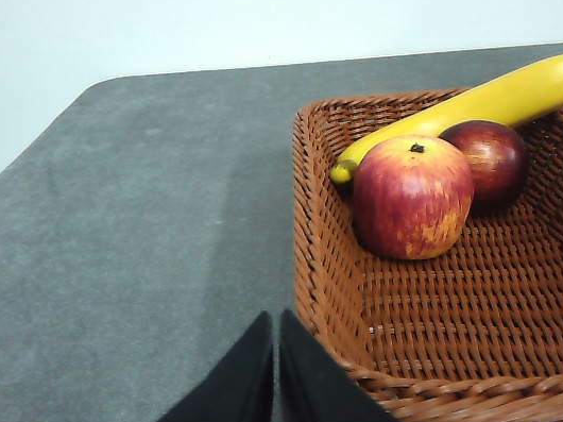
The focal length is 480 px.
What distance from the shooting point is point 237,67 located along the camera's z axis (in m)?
0.688

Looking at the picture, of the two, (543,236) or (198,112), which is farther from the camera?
(198,112)

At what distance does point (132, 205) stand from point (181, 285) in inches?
4.60

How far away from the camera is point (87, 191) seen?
423mm

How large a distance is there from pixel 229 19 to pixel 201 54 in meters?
0.063

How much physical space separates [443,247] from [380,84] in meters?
0.367

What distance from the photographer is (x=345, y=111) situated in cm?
39.4

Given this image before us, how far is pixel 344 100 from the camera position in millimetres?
393

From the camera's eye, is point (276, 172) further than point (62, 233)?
Yes

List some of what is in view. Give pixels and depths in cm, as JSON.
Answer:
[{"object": "yellow banana", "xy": [481, 102], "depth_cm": 34.4}]

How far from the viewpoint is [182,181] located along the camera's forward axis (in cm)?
42.8

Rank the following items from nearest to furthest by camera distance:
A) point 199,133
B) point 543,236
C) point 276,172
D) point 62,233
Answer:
point 543,236
point 62,233
point 276,172
point 199,133

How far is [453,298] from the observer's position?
0.276 m

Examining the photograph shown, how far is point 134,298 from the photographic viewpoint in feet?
1.001

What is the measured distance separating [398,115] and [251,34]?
34.6cm

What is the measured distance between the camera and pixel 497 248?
310 millimetres

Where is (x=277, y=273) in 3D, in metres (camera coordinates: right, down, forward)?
(-0.002, 0.041, 0.314)

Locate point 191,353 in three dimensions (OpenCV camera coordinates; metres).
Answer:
(-0.049, 0.078, 0.265)
